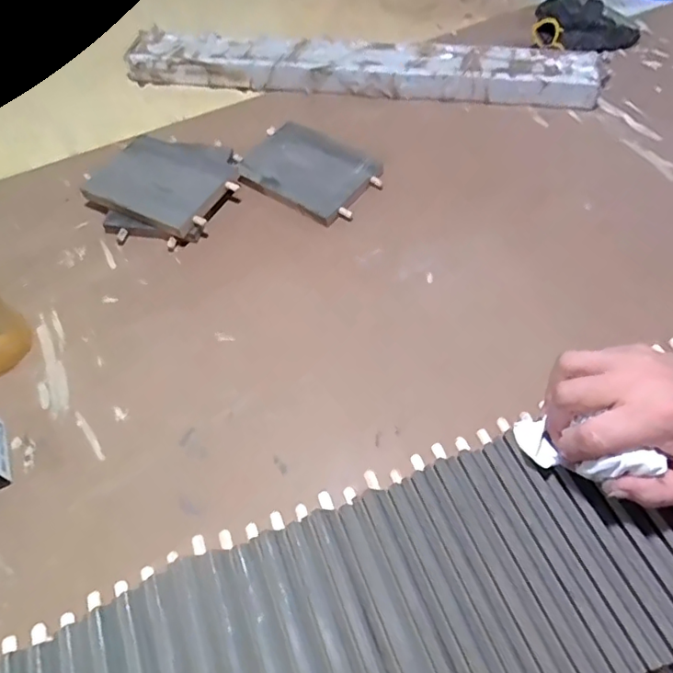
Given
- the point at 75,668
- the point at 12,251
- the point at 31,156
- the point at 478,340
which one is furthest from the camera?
the point at 31,156

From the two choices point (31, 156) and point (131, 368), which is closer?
point (131, 368)

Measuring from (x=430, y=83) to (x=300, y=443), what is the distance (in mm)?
545

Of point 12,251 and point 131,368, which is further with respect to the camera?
point 12,251

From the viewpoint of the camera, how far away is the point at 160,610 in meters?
0.33

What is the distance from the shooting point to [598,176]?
671mm

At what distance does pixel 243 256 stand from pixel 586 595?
0.47 metres

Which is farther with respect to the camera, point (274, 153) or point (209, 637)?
point (274, 153)

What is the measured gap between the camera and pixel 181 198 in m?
0.64

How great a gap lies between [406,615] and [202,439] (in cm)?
24.3

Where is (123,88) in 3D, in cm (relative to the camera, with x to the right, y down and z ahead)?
(-33.0, -38.4, 84.1)

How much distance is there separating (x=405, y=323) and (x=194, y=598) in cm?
32.2

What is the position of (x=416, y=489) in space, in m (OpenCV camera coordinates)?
(0.054, 0.103, 0.366)

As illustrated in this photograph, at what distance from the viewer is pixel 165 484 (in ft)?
1.54

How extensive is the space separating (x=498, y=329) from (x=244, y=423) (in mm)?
269

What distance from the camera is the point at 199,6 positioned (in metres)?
0.96

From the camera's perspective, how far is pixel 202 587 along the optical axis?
13.39 inches

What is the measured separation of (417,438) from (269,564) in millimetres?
201

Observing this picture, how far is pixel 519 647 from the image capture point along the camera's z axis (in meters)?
0.31

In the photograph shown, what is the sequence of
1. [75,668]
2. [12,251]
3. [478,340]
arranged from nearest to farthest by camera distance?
[75,668] → [478,340] → [12,251]

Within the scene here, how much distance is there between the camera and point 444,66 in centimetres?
75.1

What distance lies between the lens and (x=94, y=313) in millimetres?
591

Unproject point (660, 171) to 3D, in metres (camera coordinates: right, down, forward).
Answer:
(0.408, -0.208, 0.683)
